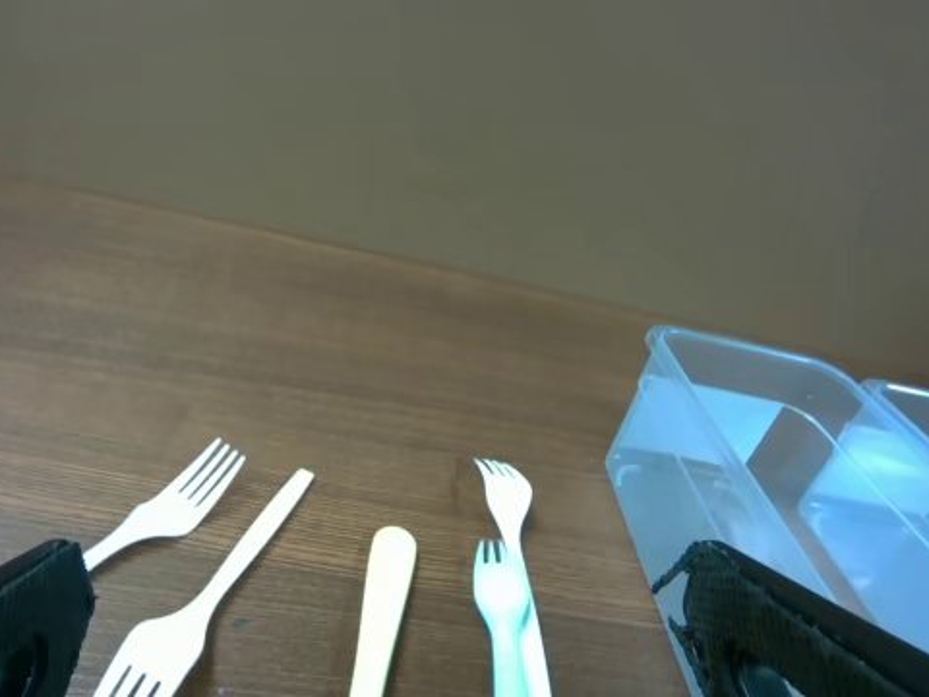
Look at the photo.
If I push the long white handle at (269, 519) from its right side, will it move away from the centre or toward the centre of the photo? Answer in JSON. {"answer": "away from the centre"}
Would the long white handle be right of centre in a horizontally flipped copy of this image? Answer in JSON. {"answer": "yes"}
If the camera pans right, does the container at (769, 463) leave the frame earlier or later than whatever is at the centre right now? Answer in JSON. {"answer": "later"}
If the camera had to dodge the container at (769, 463), which way should it dodge, right or left? Answer in JSON. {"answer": "left"}
